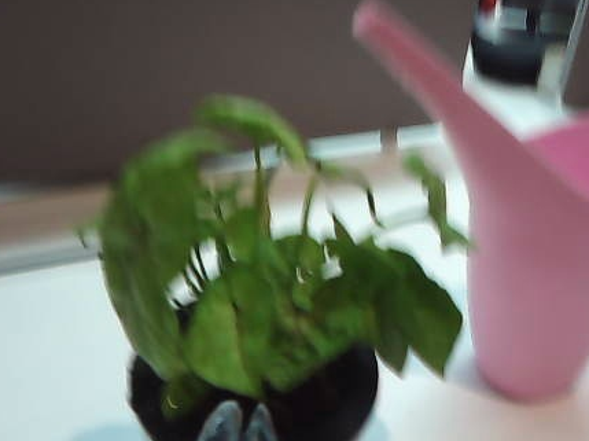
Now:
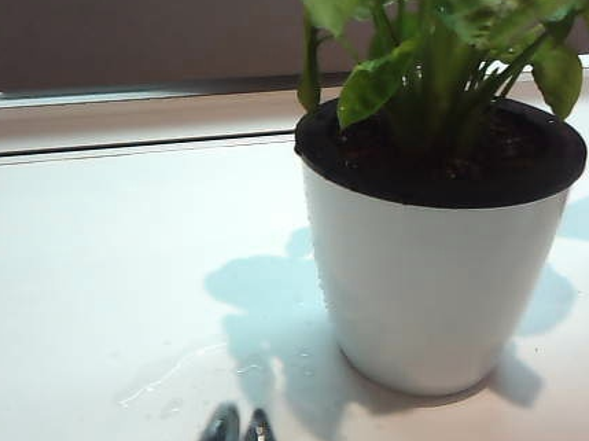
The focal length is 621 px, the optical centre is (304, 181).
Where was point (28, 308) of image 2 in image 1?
out of view
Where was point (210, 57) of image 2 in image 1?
[53, 164]
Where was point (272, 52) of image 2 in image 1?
[119, 157]
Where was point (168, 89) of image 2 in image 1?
[8, 198]
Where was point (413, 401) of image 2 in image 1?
out of view
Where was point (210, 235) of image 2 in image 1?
[55, 401]
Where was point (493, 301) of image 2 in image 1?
out of view
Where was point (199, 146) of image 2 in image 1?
[43, 274]
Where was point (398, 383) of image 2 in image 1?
out of view
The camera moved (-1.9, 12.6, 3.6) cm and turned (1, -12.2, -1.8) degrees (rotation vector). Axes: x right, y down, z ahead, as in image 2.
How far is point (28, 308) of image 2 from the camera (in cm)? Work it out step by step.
In image 1: out of view, so can't triangulate
Estimated depth ~ 37.8 cm
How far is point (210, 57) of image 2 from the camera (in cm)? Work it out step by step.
In image 1: (53, 164)
Lens distortion: small
Without the rotation = (53, 164) rotated by (-1, 12.2, 1.8) degrees = (197, 170)
Parallax in y = 170 - 57 = 113 px
Pixels from centre = 170 - 181 = -11 px
Depth = (focal length * move down - pixels from centre * move ahead) / parallax = (621 * 12.6 - (-11) * 3.6) / 113 = (7824.6 - (-39.6)) / 113 = 7864.2 / 113 = 69.6 cm
